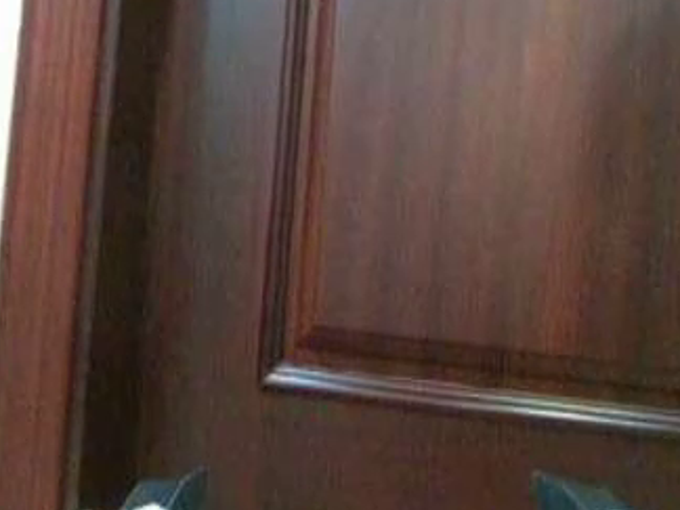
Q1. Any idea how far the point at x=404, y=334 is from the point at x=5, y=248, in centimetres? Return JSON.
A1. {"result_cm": 33.5}

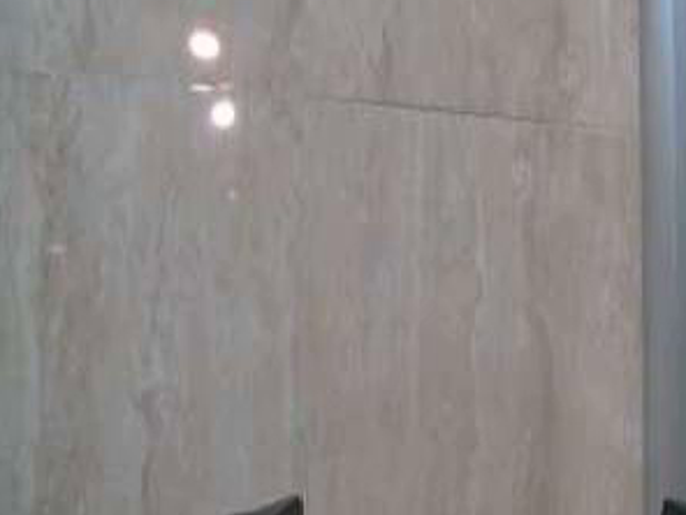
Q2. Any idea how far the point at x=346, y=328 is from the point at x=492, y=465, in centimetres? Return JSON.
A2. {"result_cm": 12.8}

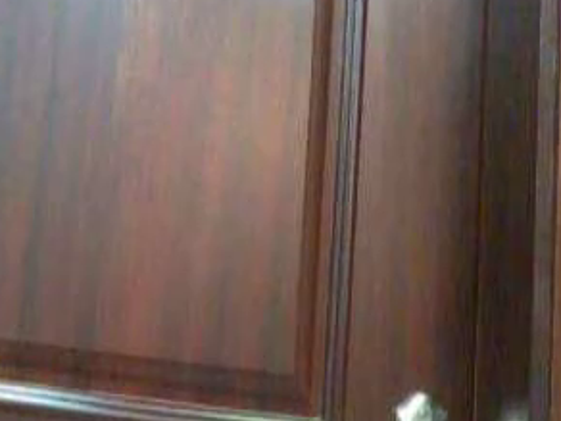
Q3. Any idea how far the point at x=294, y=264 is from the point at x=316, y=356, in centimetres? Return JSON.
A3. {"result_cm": 6.6}

